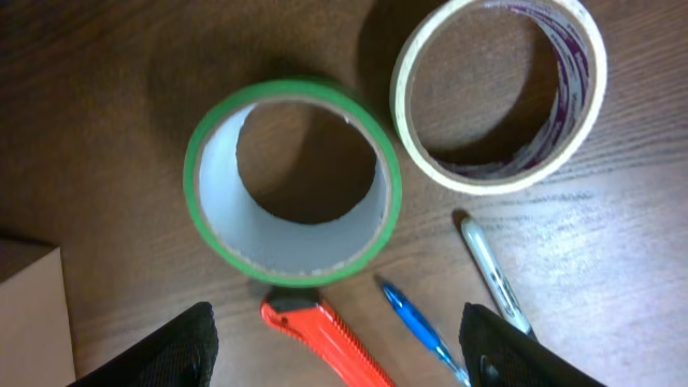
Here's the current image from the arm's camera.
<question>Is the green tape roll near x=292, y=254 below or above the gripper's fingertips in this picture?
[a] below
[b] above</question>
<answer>[b]</answer>
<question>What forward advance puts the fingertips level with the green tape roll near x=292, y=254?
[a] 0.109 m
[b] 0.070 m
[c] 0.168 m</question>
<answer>[b]</answer>
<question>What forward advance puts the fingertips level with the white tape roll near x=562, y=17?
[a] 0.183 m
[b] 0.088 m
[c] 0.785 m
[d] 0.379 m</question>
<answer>[b]</answer>
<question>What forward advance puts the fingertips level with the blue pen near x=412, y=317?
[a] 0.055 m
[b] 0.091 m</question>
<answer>[b]</answer>
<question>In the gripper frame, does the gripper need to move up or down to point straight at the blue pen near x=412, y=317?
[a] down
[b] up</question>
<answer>[a]</answer>
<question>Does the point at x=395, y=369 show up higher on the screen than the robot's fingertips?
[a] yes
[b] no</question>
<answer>[b]</answer>
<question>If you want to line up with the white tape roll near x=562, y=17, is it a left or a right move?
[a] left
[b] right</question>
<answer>[b]</answer>
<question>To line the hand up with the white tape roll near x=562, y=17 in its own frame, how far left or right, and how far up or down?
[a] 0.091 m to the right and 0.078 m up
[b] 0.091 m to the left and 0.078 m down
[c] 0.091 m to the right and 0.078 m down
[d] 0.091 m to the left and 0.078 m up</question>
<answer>[a]</answer>
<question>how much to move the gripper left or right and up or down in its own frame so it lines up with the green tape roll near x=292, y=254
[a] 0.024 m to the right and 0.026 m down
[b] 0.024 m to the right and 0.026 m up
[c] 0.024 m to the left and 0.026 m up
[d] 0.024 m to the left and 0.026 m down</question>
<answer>[d]</answer>
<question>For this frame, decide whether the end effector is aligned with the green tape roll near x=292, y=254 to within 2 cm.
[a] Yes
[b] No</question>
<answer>[b]</answer>
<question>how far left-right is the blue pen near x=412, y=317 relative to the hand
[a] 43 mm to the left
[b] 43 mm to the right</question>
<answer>[b]</answer>
